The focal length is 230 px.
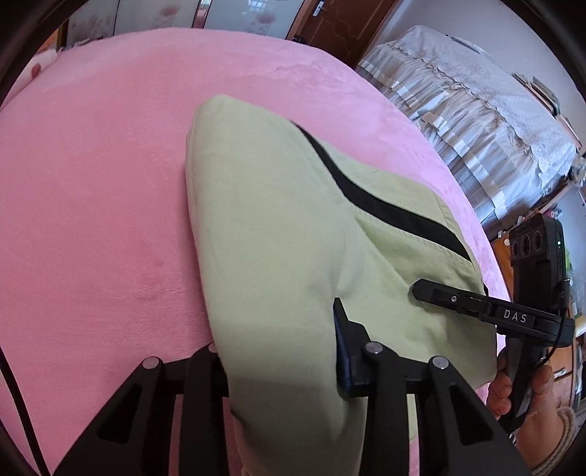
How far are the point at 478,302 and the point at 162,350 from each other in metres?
0.232

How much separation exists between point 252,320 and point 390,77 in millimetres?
1692

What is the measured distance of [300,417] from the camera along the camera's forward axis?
0.196 feet

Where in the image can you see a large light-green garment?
(275,220)

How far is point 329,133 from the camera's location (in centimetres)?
31.2

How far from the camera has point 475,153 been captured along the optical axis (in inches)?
29.70

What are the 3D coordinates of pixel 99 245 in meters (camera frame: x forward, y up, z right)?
(0.126, 0.002, -0.147)

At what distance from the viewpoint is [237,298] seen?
83mm

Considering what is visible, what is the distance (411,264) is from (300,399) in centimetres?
16.5

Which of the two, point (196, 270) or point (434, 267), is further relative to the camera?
point (434, 267)

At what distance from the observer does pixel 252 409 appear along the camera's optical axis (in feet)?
0.196

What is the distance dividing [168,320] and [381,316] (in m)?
0.155

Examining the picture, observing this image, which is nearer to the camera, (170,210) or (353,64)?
(170,210)

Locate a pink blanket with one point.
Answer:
(92, 183)

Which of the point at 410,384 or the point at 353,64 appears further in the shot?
the point at 353,64

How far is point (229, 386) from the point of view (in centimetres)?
6.4

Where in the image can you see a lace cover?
(476, 110)

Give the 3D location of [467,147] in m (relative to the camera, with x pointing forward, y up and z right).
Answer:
(0.779, 0.492, 0.860)

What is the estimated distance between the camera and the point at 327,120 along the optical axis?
0.337 metres

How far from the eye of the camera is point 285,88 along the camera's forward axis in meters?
0.366
